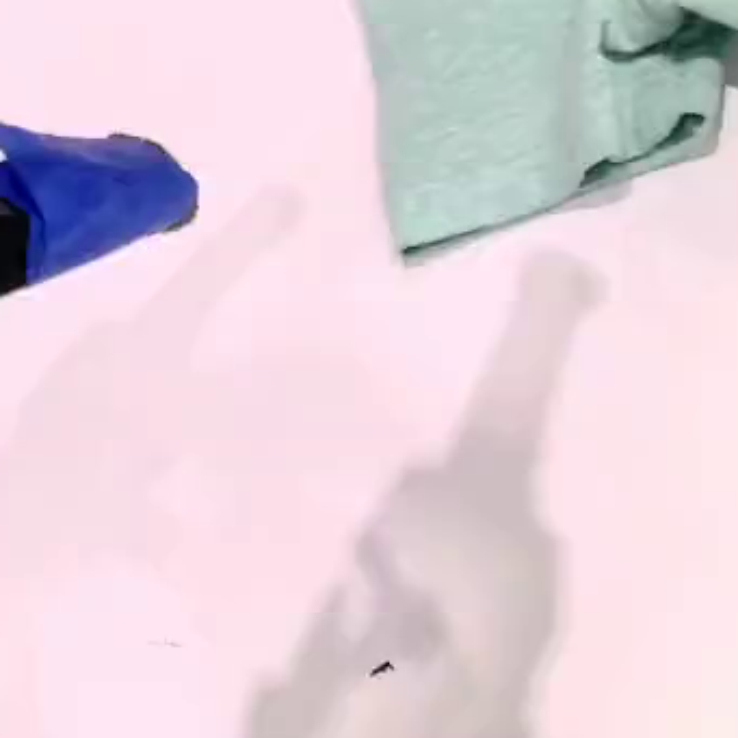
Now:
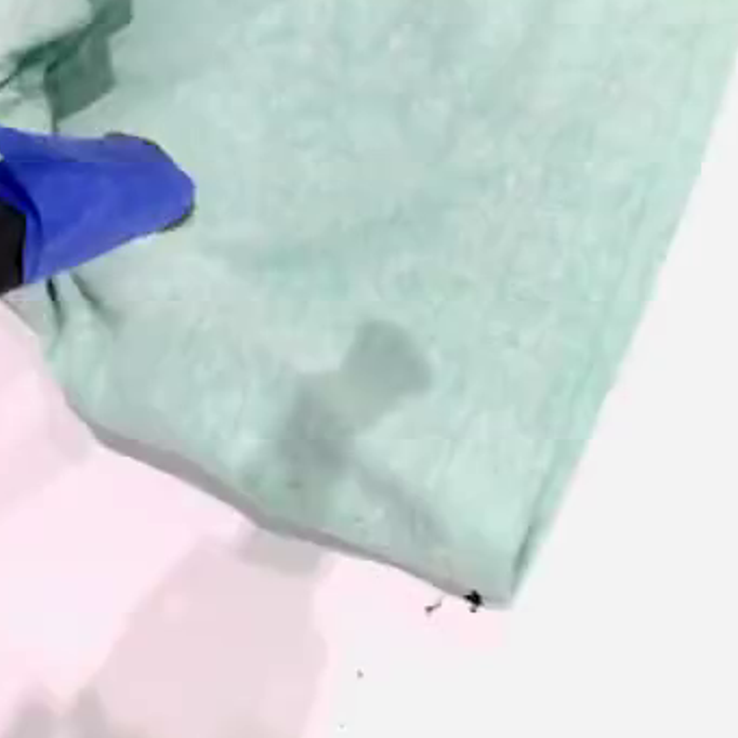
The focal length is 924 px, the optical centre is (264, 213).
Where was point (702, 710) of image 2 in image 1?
out of view
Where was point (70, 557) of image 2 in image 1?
out of view
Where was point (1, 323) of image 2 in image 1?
[697, 321]
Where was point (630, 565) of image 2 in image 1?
out of view
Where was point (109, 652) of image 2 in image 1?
out of view
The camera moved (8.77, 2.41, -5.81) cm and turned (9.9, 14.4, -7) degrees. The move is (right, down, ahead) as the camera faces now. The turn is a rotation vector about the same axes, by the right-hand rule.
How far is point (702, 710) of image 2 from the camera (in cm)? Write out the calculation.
In image 1: out of view, so can't triangulate
Depth ≈ 14.1 cm
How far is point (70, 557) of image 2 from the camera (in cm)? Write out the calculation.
In image 1: out of view, so can't triangulate
Depth ≈ 19.0 cm
